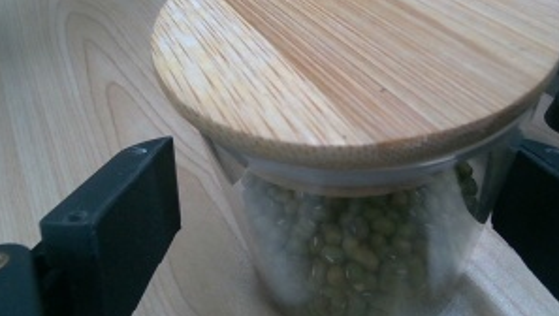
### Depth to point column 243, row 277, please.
13.5cm.

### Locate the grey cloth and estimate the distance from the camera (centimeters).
No grey cloth in this image.

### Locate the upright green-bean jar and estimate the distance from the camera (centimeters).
column 366, row 217, 7.1cm

